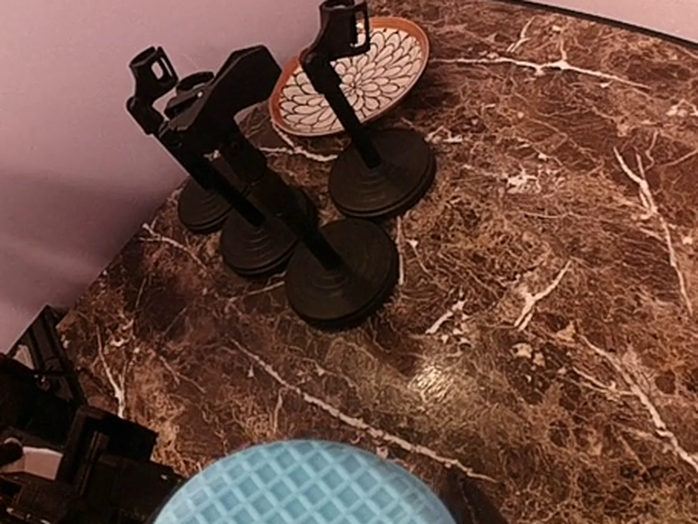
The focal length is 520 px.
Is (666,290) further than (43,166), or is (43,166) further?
(43,166)

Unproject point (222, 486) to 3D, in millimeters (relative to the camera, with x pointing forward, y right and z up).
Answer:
(66, -17, -31)

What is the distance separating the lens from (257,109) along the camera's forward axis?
69.0cm

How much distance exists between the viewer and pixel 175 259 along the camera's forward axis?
59.6 centimetres

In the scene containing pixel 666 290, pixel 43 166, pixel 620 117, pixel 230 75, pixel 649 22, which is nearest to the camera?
pixel 230 75

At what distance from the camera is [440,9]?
2.106 feet

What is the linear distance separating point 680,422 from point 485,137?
317 millimetres

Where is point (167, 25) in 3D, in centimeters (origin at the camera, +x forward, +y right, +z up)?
(61.0, -23.6, 30.9)

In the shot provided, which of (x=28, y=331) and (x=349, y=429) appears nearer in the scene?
(x=349, y=429)

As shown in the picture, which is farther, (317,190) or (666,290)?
(317,190)

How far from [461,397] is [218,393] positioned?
0.742ft

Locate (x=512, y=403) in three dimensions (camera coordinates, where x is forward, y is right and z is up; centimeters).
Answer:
(35.9, 11.8, -10.2)

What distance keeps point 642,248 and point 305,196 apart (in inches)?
13.08

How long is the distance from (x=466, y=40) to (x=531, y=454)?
0.471 m

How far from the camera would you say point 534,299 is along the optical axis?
0.392 m

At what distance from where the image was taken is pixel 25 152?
560mm

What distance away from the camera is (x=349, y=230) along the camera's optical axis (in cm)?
48.5

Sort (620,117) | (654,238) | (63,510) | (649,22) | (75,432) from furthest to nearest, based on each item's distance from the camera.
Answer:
(649,22) → (620,117) → (654,238) → (75,432) → (63,510)

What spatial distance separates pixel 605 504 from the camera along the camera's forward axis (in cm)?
29.3

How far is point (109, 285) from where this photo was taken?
2.058 feet

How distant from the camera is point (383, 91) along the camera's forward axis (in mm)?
584

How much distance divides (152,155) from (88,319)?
24.1cm

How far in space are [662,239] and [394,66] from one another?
37.0 centimetres
